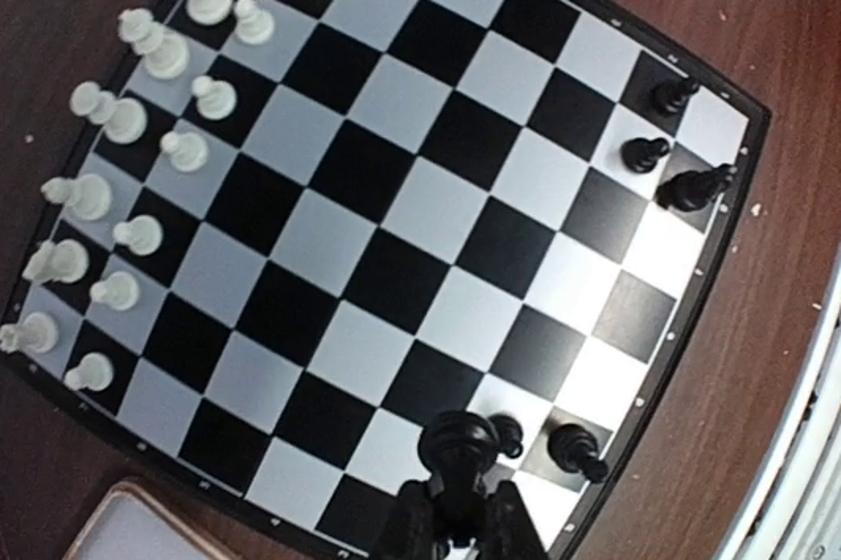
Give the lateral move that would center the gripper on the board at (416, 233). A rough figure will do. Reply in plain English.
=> 17 millimetres to the left or so.
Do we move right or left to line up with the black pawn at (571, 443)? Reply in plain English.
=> Confirmed: right.
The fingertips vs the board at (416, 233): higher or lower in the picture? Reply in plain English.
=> In the picture, the fingertips appear lower than the board at (416, 233).
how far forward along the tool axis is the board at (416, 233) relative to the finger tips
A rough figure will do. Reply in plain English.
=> Approximately 123 millimetres.
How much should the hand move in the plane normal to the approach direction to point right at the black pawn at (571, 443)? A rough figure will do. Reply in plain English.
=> It's 45 millimetres to the right and 73 millimetres down in the gripper's frame.
